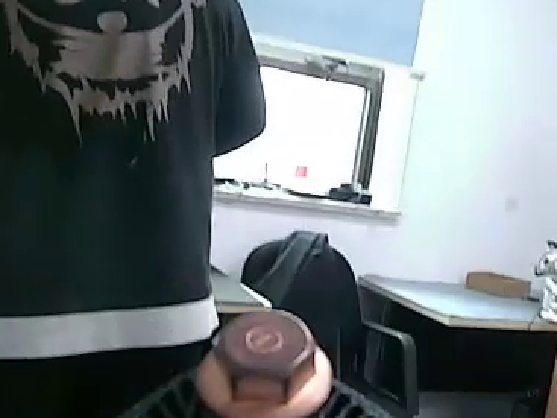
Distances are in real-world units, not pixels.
the spot at pixel (128,291)–the spot at pixel (510,32) distance:
1.84 meters
viewer distance to the spot at pixel (456,8):
2.20 meters
depth order the spot at pixel (330,243) vs the spot at pixel (188,394) - farther:
the spot at pixel (330,243)
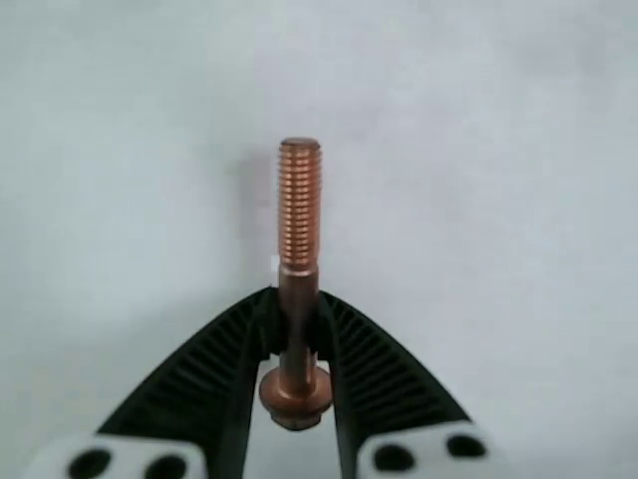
the copper-coloured bolt @ (300,221)–the spot at pixel (407,167) distance:
0.04 meters
viewer distance to the spot at pixel (299,125):
0.12 meters
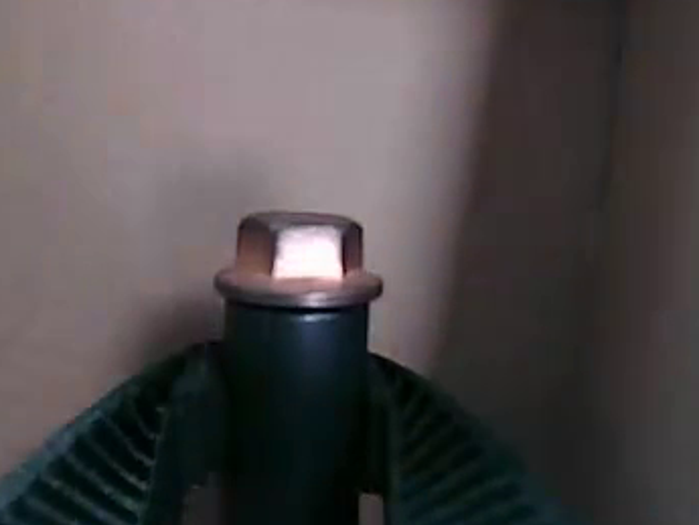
the copper bolt @ (298,256)–the spot at pixel (527,288) distance:
0.05 meters
viewer distance to the black sleeve @ (292,448):
0.12 meters
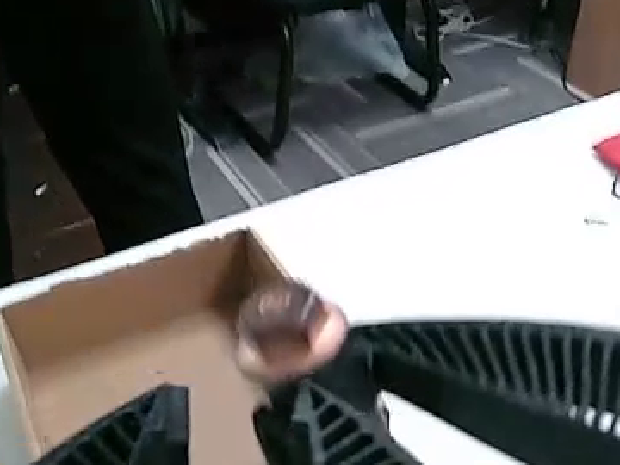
the spot at pixel (185,105)–the spot at pixel (596,231) distance:
1.52 meters
viewer distance to the spot at pixel (350,104):
1.92 meters
